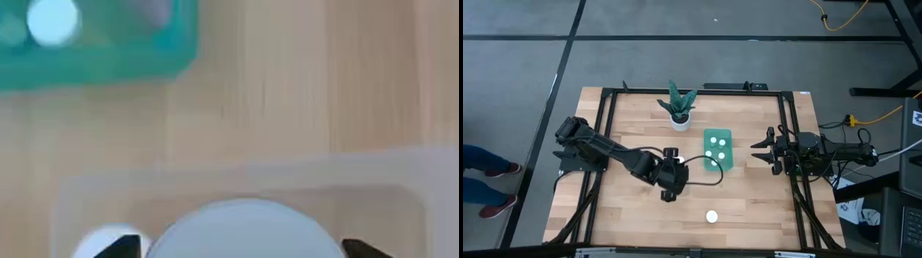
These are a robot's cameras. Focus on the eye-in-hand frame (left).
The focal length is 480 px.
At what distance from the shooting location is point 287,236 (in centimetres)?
10.0

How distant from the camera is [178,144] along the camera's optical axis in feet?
0.96

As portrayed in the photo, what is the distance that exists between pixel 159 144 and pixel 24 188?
97 mm

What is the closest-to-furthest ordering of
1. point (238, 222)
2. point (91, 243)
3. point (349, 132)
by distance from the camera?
point (238, 222) < point (91, 243) < point (349, 132)

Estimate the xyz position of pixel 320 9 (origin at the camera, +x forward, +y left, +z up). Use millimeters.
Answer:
(295, -53, 70)

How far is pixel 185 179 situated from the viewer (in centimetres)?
28.5

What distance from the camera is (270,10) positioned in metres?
0.30

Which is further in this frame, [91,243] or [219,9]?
[219,9]

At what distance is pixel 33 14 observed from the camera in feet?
0.82

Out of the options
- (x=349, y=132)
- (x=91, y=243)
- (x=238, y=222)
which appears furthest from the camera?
(x=349, y=132)

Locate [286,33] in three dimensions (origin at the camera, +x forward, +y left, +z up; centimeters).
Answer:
(29.5, -3.4, 5.6)

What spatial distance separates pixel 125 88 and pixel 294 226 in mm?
226

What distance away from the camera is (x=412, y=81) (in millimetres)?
275

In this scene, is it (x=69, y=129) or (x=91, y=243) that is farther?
(x=69, y=129)

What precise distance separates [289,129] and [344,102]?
0.111ft

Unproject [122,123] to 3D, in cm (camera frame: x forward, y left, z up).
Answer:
(30.1, 6.8, 0.3)

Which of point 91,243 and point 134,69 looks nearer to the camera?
point 91,243

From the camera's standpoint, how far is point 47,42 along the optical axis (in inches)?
9.67

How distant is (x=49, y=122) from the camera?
1.024 feet

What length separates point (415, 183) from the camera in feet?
0.85

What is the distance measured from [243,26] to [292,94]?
0.05m

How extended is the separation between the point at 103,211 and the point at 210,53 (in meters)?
0.12

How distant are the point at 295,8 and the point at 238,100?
0.07 m
